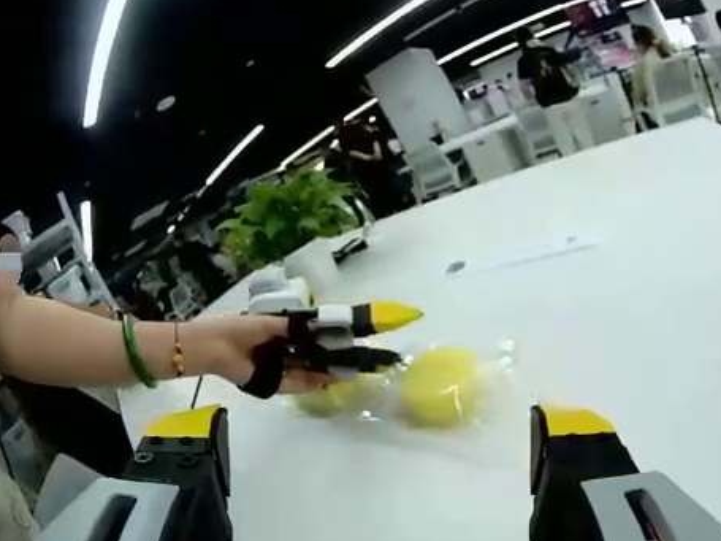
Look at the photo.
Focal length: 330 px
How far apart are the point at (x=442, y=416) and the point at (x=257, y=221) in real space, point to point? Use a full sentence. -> The distance from the point at (x=442, y=416) to the point at (x=257, y=221) is 0.68 m.
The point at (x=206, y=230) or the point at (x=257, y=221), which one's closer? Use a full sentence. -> Between the point at (x=257, y=221) and the point at (x=206, y=230), the lens is nearest to the point at (x=257, y=221).
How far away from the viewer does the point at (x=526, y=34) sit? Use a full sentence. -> The distance between the lens and the point at (x=526, y=34) is 1.99 m.
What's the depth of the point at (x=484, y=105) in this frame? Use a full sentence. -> Looking through the camera, the point at (x=484, y=105) is about 5.00 m away.
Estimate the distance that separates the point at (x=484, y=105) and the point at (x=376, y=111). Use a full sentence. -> The segment joining the point at (x=484, y=105) and the point at (x=376, y=111) has a length of 1.89 m.
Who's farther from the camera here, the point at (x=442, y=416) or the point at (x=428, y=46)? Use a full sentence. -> Of the point at (x=442, y=416) and the point at (x=428, y=46), the more remote from the camera is the point at (x=428, y=46).
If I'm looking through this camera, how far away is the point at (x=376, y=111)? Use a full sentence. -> The point at (x=376, y=111) is at a depth of 5.40 m.
